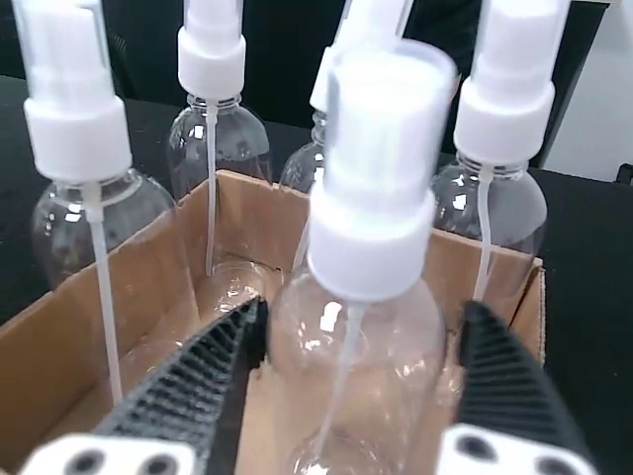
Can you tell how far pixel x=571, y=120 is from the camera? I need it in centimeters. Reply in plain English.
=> In camera coordinates, pixel x=571, y=120 has a depth of 142.6cm.
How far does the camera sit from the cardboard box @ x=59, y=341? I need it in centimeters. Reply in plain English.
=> In camera coordinates, the cardboard box @ x=59, y=341 has a depth of 17.4cm.
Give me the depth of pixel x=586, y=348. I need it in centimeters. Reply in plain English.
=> Along the camera's viewing axis, pixel x=586, y=348 is 19.9cm out.
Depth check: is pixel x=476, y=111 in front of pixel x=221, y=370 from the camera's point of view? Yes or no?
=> No.
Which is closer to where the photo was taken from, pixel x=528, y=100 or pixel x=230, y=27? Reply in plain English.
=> Between pixel x=528, y=100 and pixel x=230, y=27, the one more in the foreground is pixel x=528, y=100.
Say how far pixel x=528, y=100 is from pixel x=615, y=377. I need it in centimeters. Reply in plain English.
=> The Euclidean distance from pixel x=528, y=100 to pixel x=615, y=377 measures 13.7cm.
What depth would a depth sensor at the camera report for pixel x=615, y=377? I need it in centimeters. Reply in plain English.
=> The range from the camera to pixel x=615, y=377 is 18.8cm.
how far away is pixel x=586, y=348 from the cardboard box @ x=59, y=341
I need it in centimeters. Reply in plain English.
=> Going straight from the cardboard box @ x=59, y=341 to pixel x=586, y=348 covers 22.0cm.
